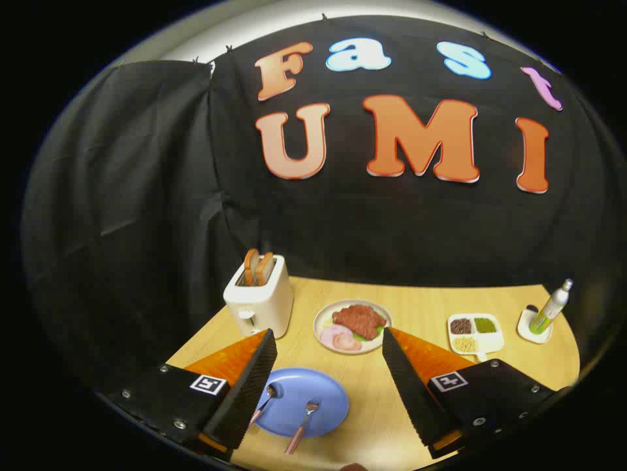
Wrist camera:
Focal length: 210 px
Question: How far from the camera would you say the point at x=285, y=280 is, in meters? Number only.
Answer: 0.572

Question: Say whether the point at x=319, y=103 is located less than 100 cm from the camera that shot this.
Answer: Yes

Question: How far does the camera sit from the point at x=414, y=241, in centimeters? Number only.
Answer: 66.5

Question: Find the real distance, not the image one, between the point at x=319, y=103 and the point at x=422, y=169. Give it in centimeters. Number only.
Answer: 42.4

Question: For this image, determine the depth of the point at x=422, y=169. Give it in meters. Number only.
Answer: 0.561

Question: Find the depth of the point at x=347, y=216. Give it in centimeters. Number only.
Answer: 73.9

